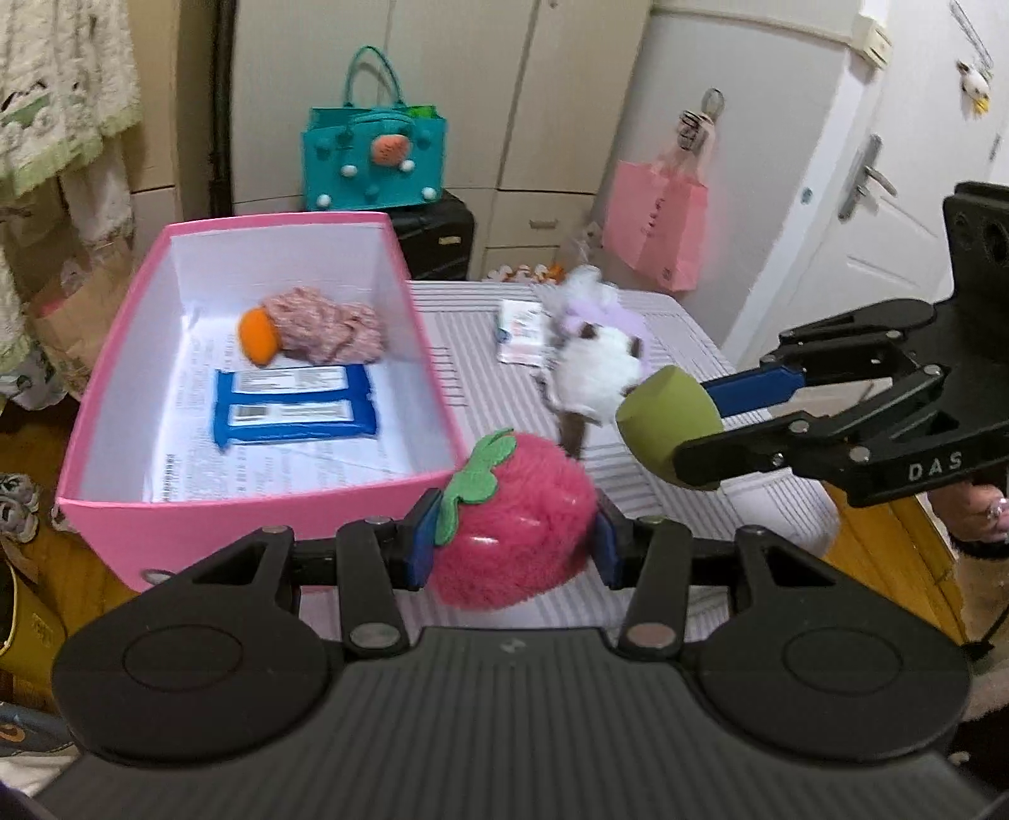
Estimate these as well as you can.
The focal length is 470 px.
To correct an aim that landed on the orange ball when the white plush was the target, which way in the image should it move, left or right?
1. right
2. left
1.
Listing them right to left as the camera sees them, which should I name first, the fluffy red strawberry toy or the orange ball?
1. the orange ball
2. the fluffy red strawberry toy
2.
If an ultrasonic sensor beside the lens pinged both, which echo would return last: the small packet at x=521, y=323 or the fluffy red strawberry toy?
1. the small packet
2. the fluffy red strawberry toy
1.
With fake shallow focus locked on the nearest part of the scene, which of the fluffy red strawberry toy or the small packet at x=521, y=323 would look softer?
1. the fluffy red strawberry toy
2. the small packet
2.
